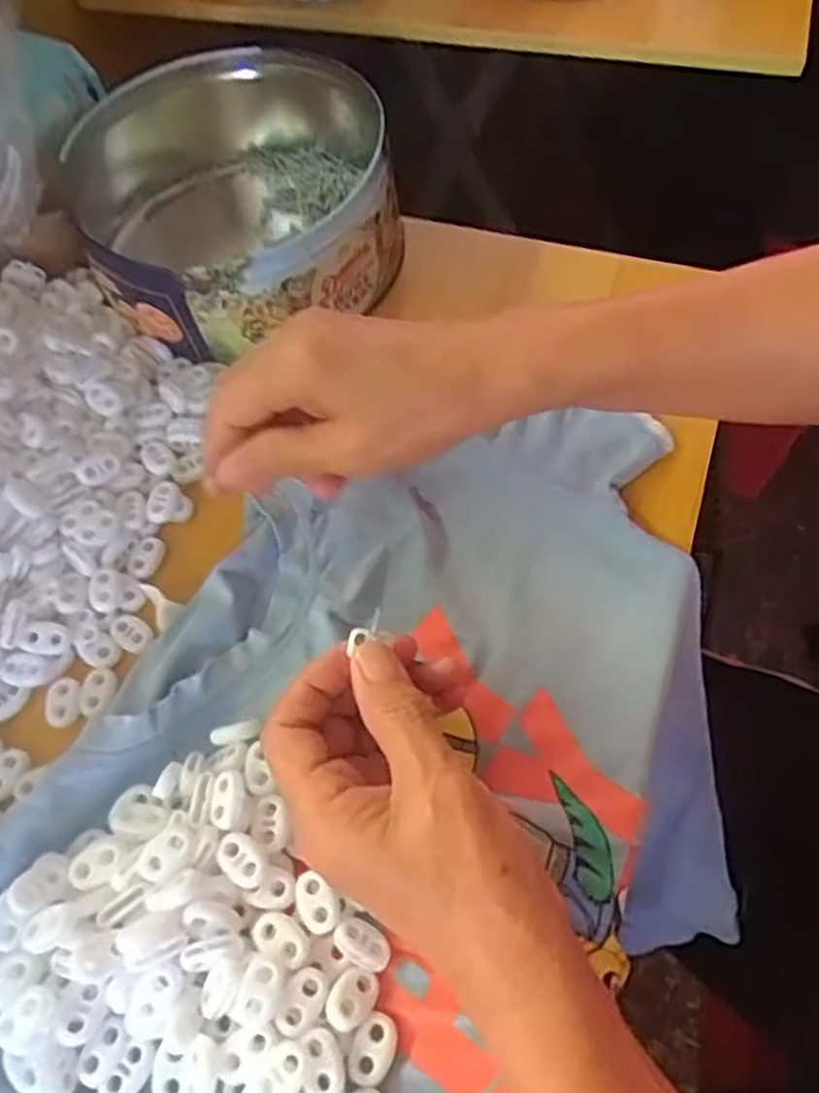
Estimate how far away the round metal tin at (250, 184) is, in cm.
47.3
